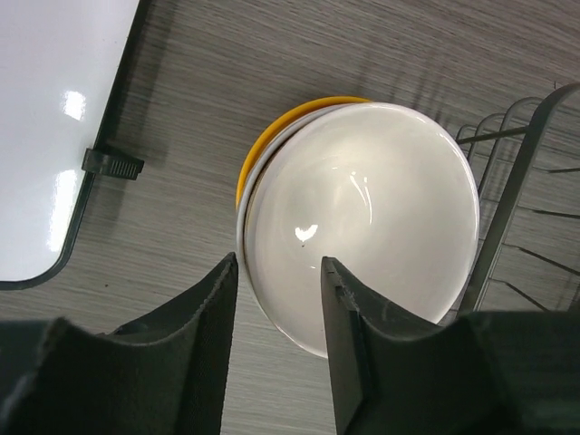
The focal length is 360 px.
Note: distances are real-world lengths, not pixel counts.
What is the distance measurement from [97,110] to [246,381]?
0.233 m

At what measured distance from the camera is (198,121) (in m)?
0.245

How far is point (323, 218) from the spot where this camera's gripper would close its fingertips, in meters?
0.043

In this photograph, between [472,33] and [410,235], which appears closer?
[410,235]

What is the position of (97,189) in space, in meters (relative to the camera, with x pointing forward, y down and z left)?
(0.248, -0.021, 0.136)

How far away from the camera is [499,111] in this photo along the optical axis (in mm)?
266

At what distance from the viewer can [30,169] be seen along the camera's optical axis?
0.618 ft

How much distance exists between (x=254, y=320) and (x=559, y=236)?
0.266 meters

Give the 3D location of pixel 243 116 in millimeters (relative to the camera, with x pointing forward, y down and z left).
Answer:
(247, -72, 33)

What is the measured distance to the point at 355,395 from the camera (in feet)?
0.264

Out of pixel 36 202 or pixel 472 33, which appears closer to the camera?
pixel 36 202

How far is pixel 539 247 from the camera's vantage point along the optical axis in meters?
0.299

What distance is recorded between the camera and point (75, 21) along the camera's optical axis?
0.180 meters

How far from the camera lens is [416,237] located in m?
0.178

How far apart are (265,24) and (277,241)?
15.5 cm

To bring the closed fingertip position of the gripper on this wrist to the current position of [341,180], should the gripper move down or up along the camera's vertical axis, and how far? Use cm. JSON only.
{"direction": "up", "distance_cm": 3.7}

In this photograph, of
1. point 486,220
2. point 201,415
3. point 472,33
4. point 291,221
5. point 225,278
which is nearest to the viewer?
point 201,415

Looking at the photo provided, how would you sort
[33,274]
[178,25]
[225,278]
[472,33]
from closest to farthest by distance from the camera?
[225,278]
[33,274]
[178,25]
[472,33]

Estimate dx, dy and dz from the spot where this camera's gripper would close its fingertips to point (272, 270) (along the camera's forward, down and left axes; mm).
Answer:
(13, 5, 5)

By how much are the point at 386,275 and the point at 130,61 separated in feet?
0.686

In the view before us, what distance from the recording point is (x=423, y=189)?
17.0cm

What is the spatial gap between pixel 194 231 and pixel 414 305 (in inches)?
6.40

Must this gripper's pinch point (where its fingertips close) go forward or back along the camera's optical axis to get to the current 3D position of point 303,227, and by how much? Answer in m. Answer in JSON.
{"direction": "forward", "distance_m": 0.031}

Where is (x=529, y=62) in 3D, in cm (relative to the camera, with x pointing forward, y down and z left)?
(25.9, -11.5, -17.6)

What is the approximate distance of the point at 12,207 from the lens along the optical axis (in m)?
0.189

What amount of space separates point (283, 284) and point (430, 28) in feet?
0.685

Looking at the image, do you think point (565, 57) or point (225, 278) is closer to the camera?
point (225, 278)
